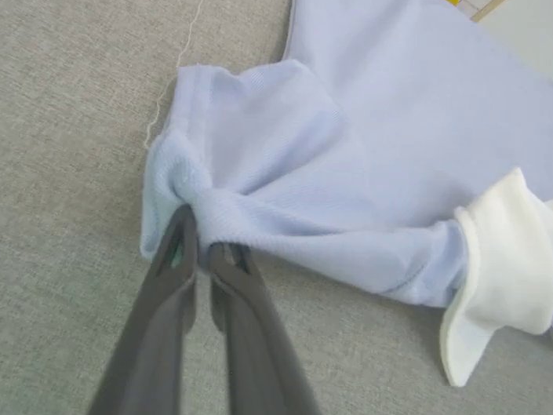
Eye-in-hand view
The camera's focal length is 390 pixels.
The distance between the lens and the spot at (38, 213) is 0.13 meters.
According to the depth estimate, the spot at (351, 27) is 0.29 meters from the camera.
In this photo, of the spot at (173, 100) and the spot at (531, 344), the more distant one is the spot at (531, 344).
